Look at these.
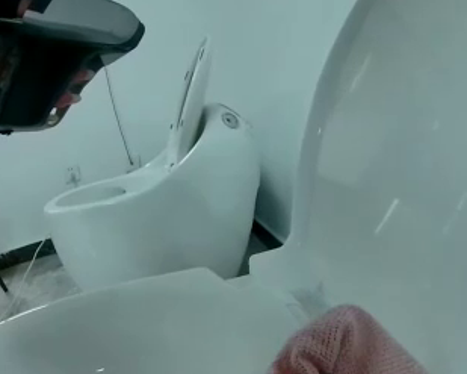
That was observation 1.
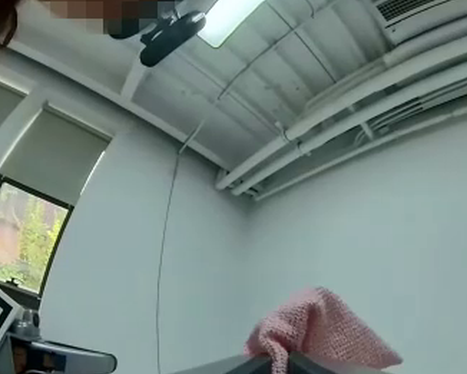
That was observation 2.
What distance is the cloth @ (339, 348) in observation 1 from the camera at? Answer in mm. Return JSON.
{"value_mm": 81}
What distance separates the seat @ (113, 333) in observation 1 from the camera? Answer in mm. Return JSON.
{"value_mm": 149}
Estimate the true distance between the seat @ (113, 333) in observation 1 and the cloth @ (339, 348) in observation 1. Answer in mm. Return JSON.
{"value_mm": 161}
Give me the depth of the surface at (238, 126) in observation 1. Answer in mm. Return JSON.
{"value_mm": 675}
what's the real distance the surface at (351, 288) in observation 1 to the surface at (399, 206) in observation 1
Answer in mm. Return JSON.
{"value_mm": 79}
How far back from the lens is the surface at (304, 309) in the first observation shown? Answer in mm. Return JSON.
{"value_mm": 152}
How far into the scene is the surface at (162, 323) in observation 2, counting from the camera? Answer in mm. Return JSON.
{"value_mm": 1446}
